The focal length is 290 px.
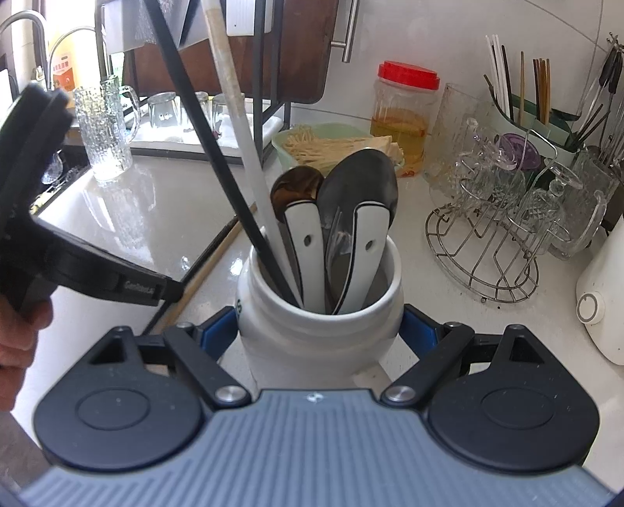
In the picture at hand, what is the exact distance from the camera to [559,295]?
27.7 cm

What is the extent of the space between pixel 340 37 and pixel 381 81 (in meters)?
0.096

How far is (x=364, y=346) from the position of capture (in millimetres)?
105

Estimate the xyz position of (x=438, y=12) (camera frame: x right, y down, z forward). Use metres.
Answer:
(0.190, -0.360, 0.310)

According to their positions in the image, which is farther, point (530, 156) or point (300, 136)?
point (300, 136)

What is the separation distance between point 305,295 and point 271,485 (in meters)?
0.085

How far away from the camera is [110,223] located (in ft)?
0.982

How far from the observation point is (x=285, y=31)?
0.342 m

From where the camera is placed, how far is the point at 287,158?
12.29 inches

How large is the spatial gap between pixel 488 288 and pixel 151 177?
1.560 ft

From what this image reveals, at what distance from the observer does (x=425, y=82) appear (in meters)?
0.333

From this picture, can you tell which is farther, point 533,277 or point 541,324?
point 533,277

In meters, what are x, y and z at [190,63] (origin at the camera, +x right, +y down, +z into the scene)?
(-0.211, -0.303, 0.380)

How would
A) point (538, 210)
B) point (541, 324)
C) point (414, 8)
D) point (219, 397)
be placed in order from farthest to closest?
point (414, 8)
point (538, 210)
point (541, 324)
point (219, 397)

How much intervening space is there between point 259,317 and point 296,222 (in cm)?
4.3

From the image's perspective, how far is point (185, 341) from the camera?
0.075 m

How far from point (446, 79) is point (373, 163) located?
15.76 inches

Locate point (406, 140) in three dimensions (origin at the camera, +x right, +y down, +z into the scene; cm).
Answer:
(13.2, -15.3, 39.3)

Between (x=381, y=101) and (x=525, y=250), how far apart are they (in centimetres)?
29.2

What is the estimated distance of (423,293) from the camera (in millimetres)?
271

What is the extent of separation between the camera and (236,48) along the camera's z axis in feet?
1.204

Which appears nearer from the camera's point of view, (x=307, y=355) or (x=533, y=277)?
(x=307, y=355)

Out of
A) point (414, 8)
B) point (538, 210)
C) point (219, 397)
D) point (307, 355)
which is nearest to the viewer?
point (219, 397)
